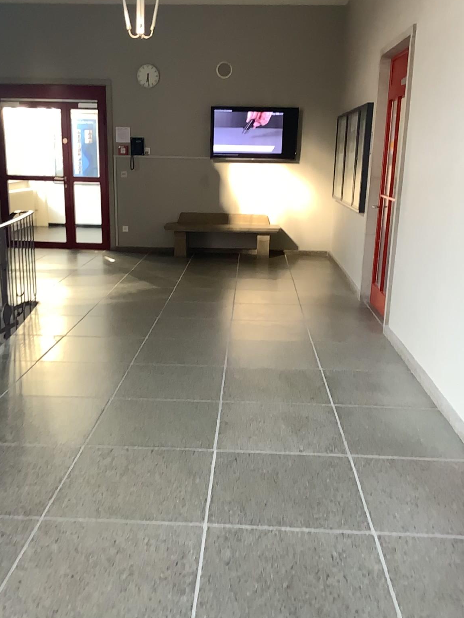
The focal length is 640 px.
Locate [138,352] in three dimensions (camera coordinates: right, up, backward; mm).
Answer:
(-709, -328, -4824)

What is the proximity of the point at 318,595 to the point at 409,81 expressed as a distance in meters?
3.96

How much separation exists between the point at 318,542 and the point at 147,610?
76 cm

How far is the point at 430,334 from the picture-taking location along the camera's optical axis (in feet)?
13.9

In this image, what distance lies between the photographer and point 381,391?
4182mm

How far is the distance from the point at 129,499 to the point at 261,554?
2.23ft

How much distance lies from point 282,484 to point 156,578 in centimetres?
86

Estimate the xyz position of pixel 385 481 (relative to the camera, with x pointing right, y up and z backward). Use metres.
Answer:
(0.72, -0.81, -3.02)

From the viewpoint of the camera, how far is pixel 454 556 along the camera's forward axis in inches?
97.5

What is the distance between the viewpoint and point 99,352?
15.7ft

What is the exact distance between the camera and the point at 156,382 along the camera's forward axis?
4.24 metres

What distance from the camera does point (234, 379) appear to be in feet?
14.2

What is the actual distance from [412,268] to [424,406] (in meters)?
1.22

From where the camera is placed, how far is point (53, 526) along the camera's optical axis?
259cm

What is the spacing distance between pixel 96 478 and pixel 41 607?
0.87 m

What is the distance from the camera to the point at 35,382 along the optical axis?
164 inches

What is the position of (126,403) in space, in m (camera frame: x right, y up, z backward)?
(-0.64, -0.58, -3.88)

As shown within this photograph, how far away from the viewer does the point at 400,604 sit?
7.24 feet
